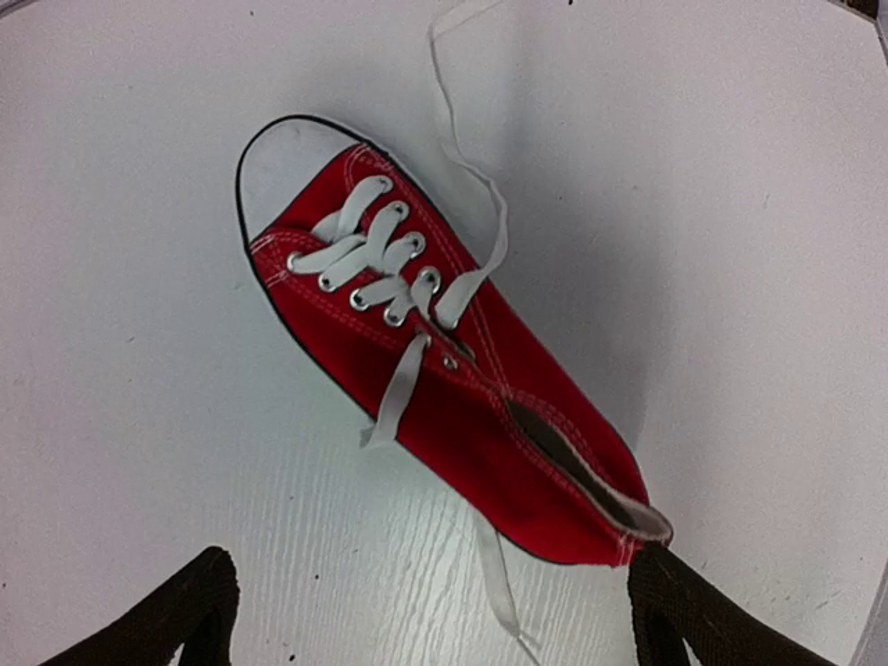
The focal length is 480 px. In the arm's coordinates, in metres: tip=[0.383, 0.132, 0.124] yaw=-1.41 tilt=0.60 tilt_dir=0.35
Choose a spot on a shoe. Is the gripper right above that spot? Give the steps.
Shoe: at (362, 269)
Where the gripper would land: (468, 495)
Gap right in the image ≈ -0.042 m
Gap up in the image ≈ 0.090 m
Image right, in the arm's axes = (cos(yaw), sin(yaw)) = (cos(-1.41), sin(-1.41)) = (0.160, -0.987)
Image up, in the arm's axes = (-sin(yaw), cos(yaw)) = (0.987, 0.160)
Move = gap right * image right + gap up * image up = -0.042 * (0.160, -0.987) + 0.090 * (0.987, 0.160) = (0.082, 0.056) m
New position = tip + move = (0.383, 0.132) + (0.082, 0.056) = (0.465, 0.188) m
Length of the move = sqrt(0.082^2 + 0.056^2) = 0.099 m
Lined up (within 0.02 m)? 0.099 >= 0.02, so no
